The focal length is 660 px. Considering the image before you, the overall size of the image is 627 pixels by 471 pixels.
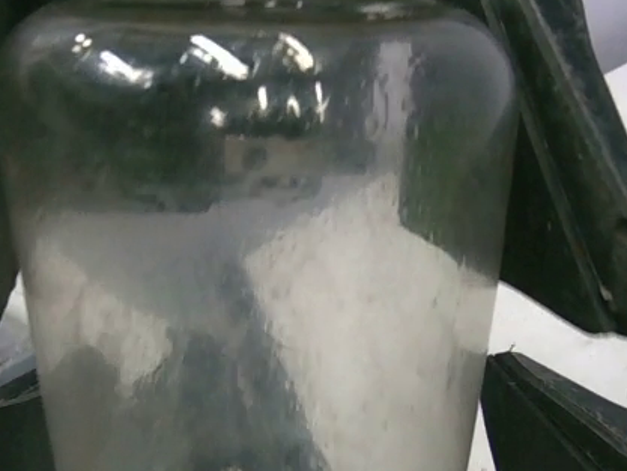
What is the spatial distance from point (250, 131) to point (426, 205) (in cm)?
2.2

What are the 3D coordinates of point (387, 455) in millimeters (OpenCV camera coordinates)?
(9, 27, 80)

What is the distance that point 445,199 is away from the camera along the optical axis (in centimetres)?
7.5

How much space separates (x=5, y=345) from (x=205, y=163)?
31.01 inches

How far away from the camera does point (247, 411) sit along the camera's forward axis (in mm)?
73

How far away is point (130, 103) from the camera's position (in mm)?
64

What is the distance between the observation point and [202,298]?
6.9 cm

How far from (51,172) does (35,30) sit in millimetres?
15

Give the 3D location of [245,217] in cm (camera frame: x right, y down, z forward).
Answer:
(-0.7, -0.2, 6.7)

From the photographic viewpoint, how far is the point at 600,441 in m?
0.089

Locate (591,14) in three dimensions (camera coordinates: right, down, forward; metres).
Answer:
(0.326, -0.258, 0.783)

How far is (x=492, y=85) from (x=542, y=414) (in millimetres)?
61

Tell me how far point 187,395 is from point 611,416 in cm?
6.7

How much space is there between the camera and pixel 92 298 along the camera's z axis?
0.071 metres

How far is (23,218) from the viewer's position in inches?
2.86

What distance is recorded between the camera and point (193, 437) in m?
0.074

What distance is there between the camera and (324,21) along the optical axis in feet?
0.220

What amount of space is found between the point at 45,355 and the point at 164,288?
0.86 inches
